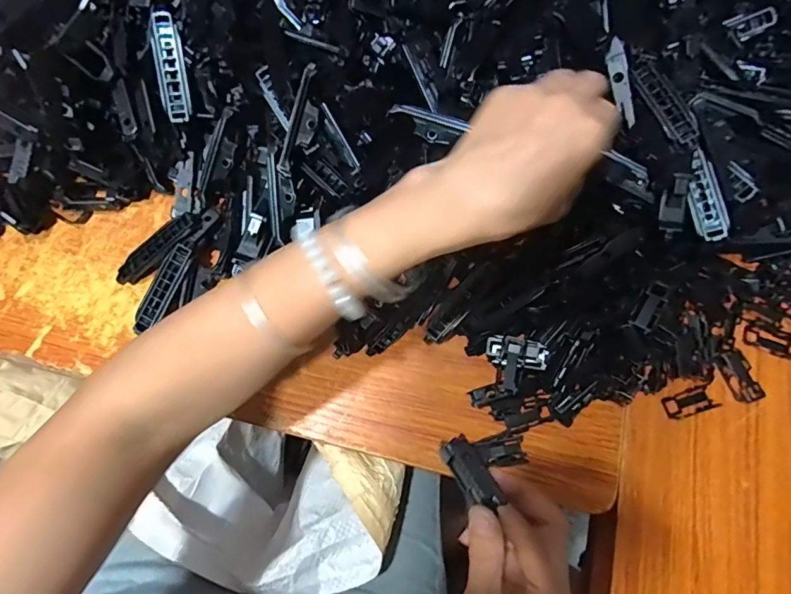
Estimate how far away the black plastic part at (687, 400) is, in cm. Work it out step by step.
Edges: (660, 399), (720, 405)
Real span ≈ 4.7 cm
Span in the image = √((720 - 660)² + (405 - 399)²) = 60 px
Focal length ≈ 450 px
Distance from the camera = focal length · real span / span in the image = 450 · 4.7 / 60 = 35.2 cm
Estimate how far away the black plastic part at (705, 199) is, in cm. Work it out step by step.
Edges: (693, 150), (721, 240)
Real span ≈ 6.7 cm
Span in the image = √((721 - 693)² + (240 - 150)²) = 94 px
Distance from the camera = focal length · real span / span in the image = 450 · 6.7 / 94 = 32.1 cm
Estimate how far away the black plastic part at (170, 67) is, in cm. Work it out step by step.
Edges: (160, 10), (180, 122)
Real span ≈ 8.4 cm
Span in the image = √((180 - 160)² + (122 - 10)²) = 114 px
Distance from the camera = focal length · real span / span in the image = 450 · 8.4 / 114 = 33.2 cm
